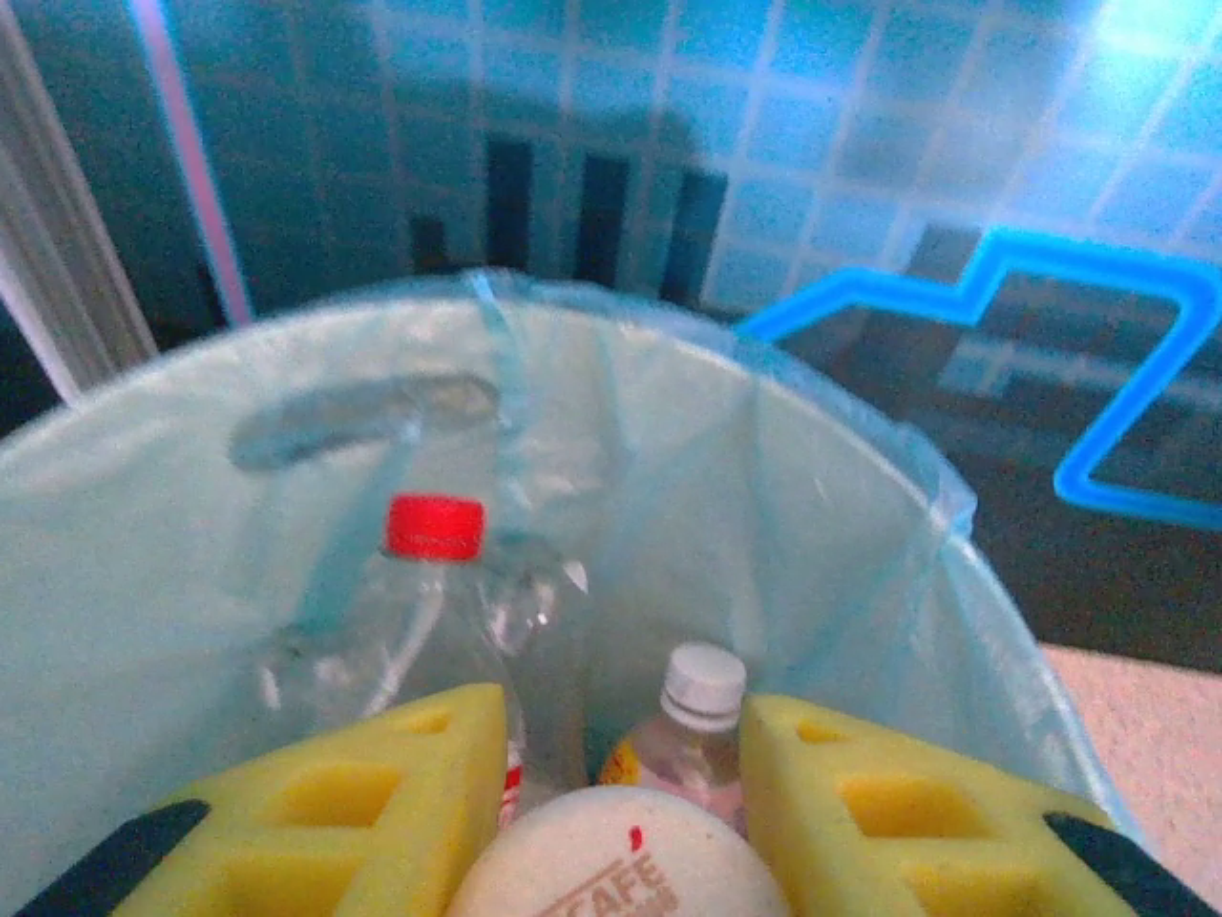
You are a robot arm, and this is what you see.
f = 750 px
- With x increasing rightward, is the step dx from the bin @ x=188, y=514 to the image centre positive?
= yes
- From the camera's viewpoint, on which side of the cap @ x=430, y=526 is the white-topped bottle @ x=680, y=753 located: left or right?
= right
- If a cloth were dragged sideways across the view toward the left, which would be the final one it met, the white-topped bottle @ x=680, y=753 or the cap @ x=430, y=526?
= the cap
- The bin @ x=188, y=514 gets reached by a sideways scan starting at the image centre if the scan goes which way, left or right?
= left
